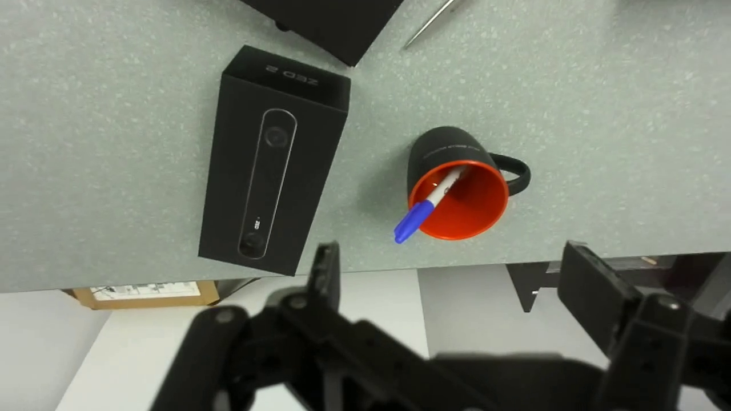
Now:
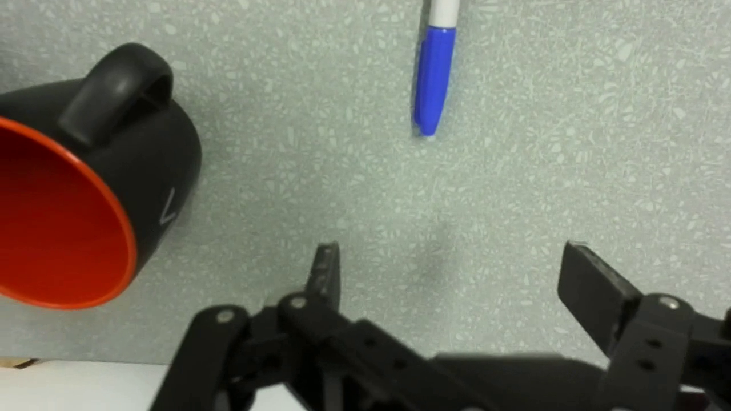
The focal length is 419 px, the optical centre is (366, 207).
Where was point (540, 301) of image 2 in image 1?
[629, 208]
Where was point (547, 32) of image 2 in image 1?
[652, 70]
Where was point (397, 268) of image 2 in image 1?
[551, 195]
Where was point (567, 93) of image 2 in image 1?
[658, 97]
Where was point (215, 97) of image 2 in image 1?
[474, 112]
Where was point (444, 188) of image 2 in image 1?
[586, 149]
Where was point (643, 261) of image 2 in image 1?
[688, 180]
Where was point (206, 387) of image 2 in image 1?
on the gripper
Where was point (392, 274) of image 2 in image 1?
[548, 199]
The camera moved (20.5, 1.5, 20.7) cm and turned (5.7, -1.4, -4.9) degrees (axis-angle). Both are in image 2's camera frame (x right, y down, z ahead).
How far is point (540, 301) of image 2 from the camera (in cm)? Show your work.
Match in image 1: (629, 208)
Lens distortion: small
Corrected for the turn = (629, 208) rotated by (-5.7, 1.4, 4.9) degrees = (643, 274)
Disparity in x = 643 − 540 = 103 px
Pixels from centre = 643 − 366 = 277 px
Depth = (focal length × move right − pixels from centre × move ahead) ÷ disparity = (419 × 20.5 − 277 × 20.7) ÷ 103 = (8589.5 − 5733.9) ÷ 103 = 2855.6 ÷ 103 = 27.7 cm
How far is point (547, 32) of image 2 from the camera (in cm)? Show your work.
Match in image 1: (652, 70)
Lens distortion: small
Corrected for the turn = (652, 70) rotated by (-5.7, 1.4, 4.9) degrees = (669, 138)
Disparity in x = 669 − 547 = 122 px
Pixels from centre = 669 − 366 = 303 px
Depth = (focal length × move right − pixels from centre × move ahead) ÷ disparity = (419 × 20.5 − 303 × 20.7) ÷ 122 = (8589.5 − 6272.1) ÷ 122 = 2317.4 ÷ 122 = 19.0 cm
